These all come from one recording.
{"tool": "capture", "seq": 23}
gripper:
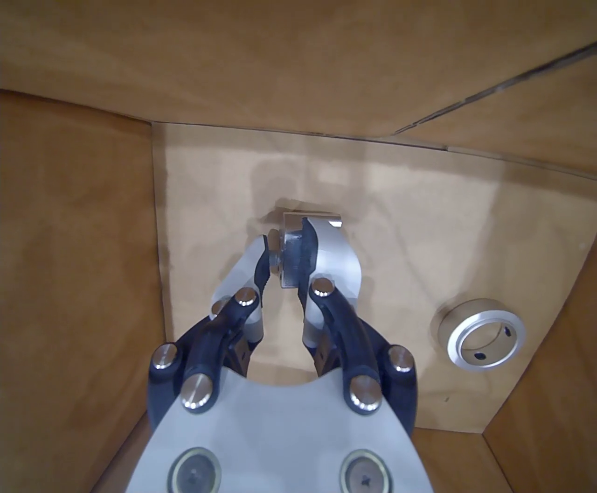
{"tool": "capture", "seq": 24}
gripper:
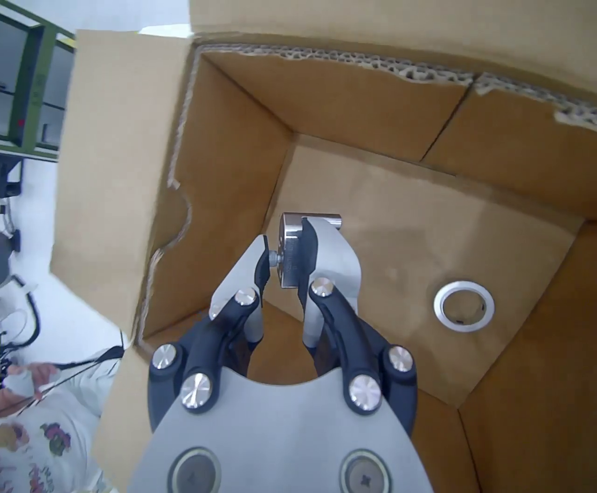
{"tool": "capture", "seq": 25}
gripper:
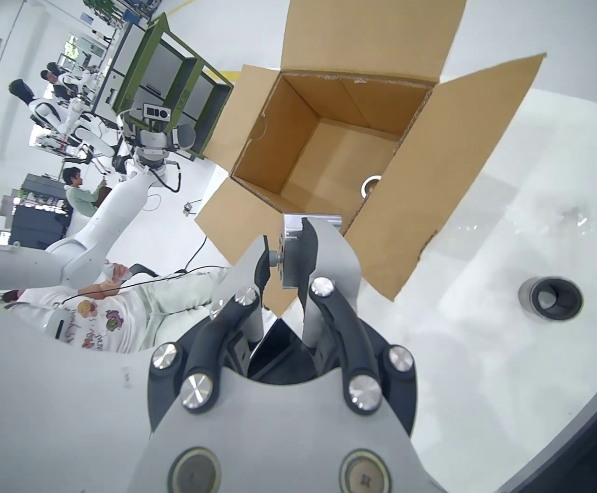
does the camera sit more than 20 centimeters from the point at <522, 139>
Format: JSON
{"value": true}
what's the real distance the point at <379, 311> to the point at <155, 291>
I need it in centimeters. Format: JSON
{"value_cm": 92.5}
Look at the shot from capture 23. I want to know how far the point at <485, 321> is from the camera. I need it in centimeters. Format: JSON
{"value_cm": 12.8}
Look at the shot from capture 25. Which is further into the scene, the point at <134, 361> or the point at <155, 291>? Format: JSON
{"value": "point at <155, 291>"}
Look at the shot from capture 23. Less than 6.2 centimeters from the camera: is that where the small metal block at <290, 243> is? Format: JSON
{"value": false}
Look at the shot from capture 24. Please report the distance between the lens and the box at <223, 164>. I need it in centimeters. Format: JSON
{"value_cm": 18.2}
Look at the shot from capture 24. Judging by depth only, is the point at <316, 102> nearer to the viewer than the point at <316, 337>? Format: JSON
{"value": false}
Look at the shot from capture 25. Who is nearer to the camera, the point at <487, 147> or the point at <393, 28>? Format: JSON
{"value": "point at <487, 147>"}
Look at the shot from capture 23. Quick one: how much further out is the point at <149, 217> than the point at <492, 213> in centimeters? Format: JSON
{"value_cm": 2.2}
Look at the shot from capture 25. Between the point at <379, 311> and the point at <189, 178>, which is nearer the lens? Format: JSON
{"value": "point at <379, 311>"}
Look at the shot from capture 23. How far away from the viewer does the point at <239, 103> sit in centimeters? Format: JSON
{"value_cm": 7.7}
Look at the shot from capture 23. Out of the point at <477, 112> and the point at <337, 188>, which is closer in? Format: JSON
{"value": "point at <477, 112>"}
